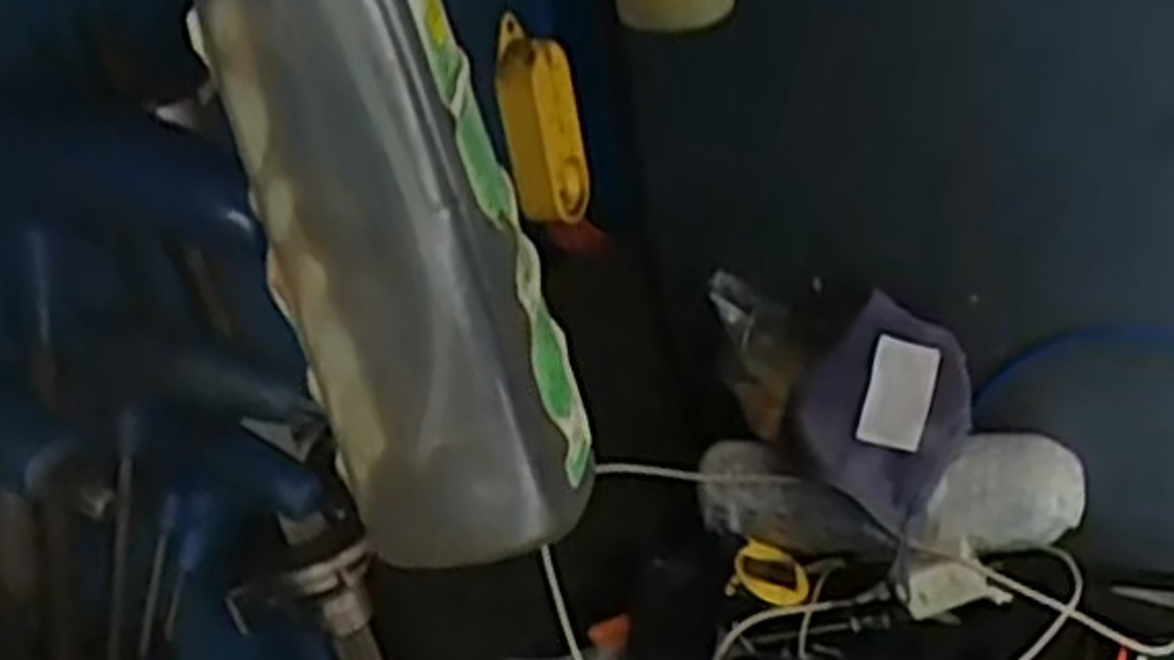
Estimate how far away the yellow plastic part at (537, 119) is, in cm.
81.0
